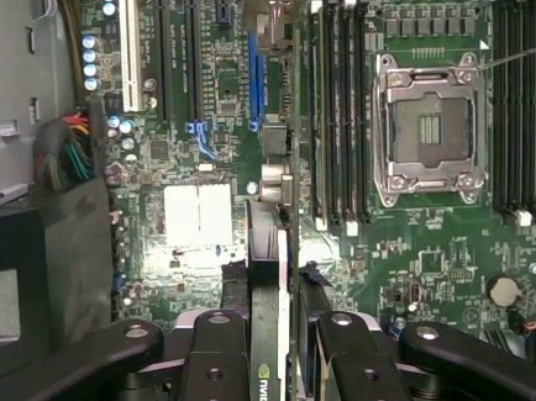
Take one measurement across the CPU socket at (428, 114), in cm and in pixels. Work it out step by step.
Real size ≈ 8.3 cm
Endpoints: (428, 69), (430, 192)
Size in pixels = √((430 − 428)² + (192 − 69)²) = 123 px
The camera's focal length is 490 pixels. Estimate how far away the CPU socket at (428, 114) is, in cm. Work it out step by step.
Distance = focal length × real size ÷ size in pixels = 490 × 8.3 ÷ 123 = 33.1 cm
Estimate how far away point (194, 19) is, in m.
0.32
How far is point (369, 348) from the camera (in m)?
0.09
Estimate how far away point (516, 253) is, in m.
0.33
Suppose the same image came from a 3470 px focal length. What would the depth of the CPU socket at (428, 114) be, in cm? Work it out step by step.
Distance = focal length × real size ÷ size in pixels = 3470 × 8.3 ÷ 123 = 234.2 cm
